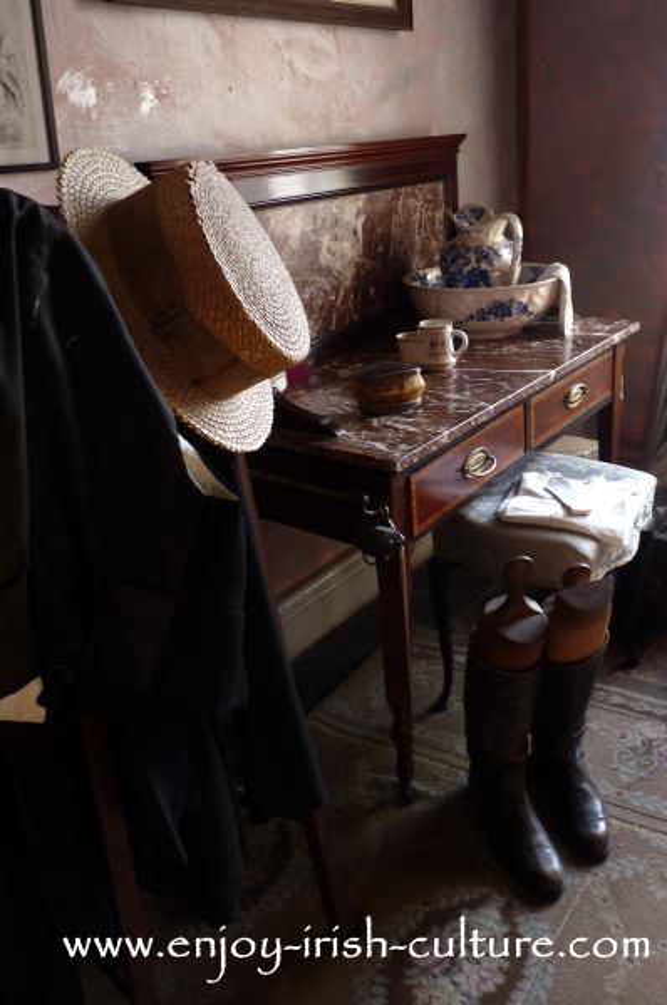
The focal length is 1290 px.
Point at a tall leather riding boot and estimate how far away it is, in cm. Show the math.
Pixel: (508, 773)
Edge pixels: (471, 645), (535, 893)
Size in the image = √((535 - 471)² + (893 - 645)²) = 256 px
Physical size ≈ 42.5 cm
Depth = focal length × physical size / size in the image = 1290 × 42.5 / 256 = 214.2 cm
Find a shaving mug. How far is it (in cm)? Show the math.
Pixel: (433, 344)
Edge pixels: (399, 345), (466, 340)
Size in the image = √((466 - 399)² + (345 - 340)²) = 67 px
Physical size ≈ 12.3 cm
Depth = focal length × physical size / size in the image = 1290 × 12.3 / 67 = 236.8 cm
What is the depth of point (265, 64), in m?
2.332
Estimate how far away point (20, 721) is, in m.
1.598
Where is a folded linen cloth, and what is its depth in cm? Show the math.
Pixel: (580, 506)
Edge pixels: (505, 499), (644, 516)
Size in the image = √((644 - 505)² + (516 - 499)²) = 140 px
Physical size ≈ 25.1 cm
Depth = focal length × physical size / size in the image = 1290 × 25.1 / 140 = 231.3 cm
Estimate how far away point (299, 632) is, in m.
2.649
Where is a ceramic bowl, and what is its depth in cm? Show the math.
Pixel: (485, 302)
Edge pixels: (411, 298), (552, 304)
Size in the image = √((552 - 411)² + (304 - 298)²) = 141 px
Physical size ≈ 27.5 cm
Depth = focal length × physical size / size in the image = 1290 × 27.5 / 141 = 251.6 cm
